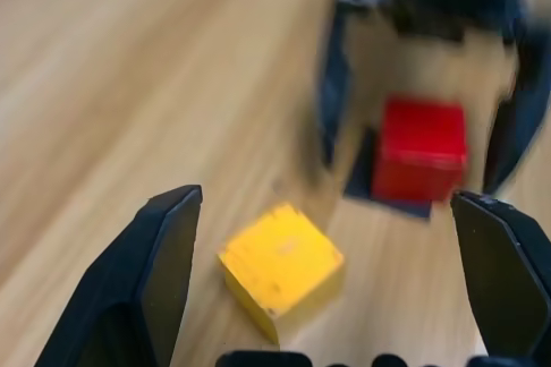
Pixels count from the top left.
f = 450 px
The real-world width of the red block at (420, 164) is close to 4.1 centimetres.
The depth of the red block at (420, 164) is 21.0 centimetres.
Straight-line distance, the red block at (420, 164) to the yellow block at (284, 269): 8.3 centimetres.
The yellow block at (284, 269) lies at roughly 17.7 centimetres from the camera.
